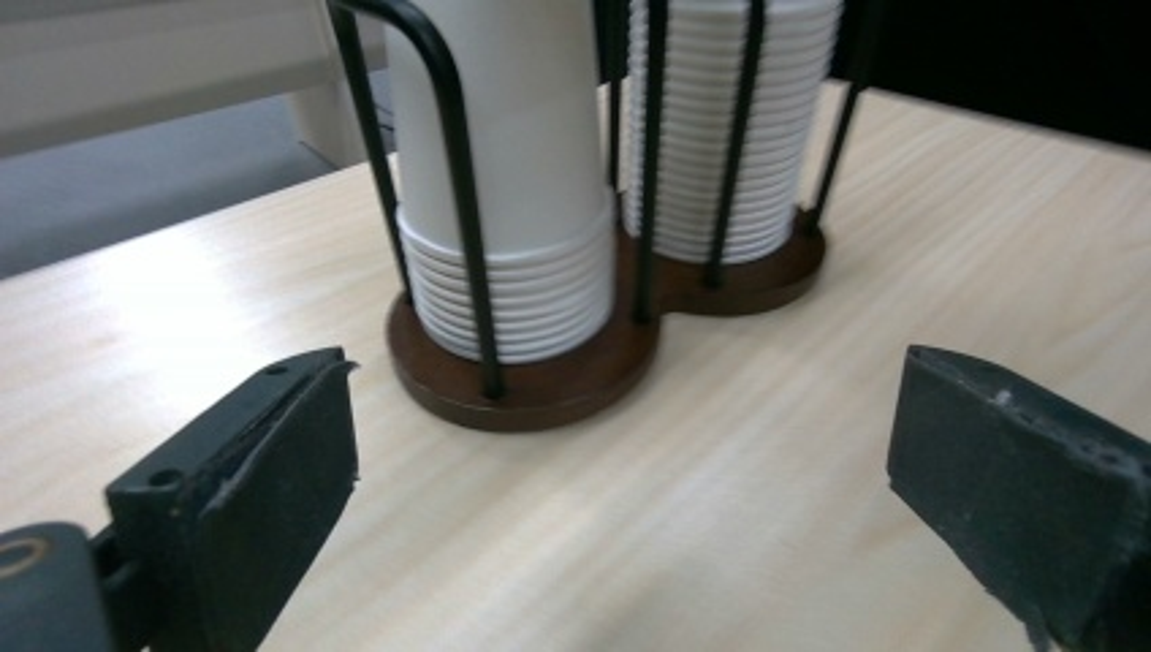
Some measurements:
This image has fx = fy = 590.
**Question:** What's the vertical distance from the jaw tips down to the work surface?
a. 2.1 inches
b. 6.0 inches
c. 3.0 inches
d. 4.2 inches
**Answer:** c

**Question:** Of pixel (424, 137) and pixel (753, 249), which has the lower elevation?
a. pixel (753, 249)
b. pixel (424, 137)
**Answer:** a

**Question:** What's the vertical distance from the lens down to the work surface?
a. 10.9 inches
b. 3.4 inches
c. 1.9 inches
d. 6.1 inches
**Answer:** d

